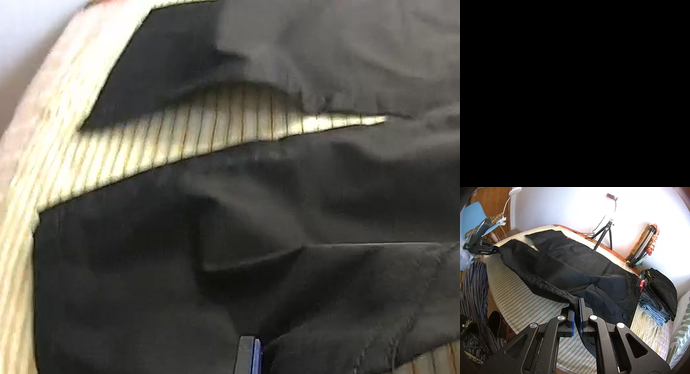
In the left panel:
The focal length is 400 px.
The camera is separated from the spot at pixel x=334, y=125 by 232 millimetres.
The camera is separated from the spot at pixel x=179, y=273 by 182 millimetres.
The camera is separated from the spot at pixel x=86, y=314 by 178 millimetres.
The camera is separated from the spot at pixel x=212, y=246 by 183 millimetres.
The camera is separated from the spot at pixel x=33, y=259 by 208 millimetres.
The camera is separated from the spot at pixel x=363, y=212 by 182 millimetres.
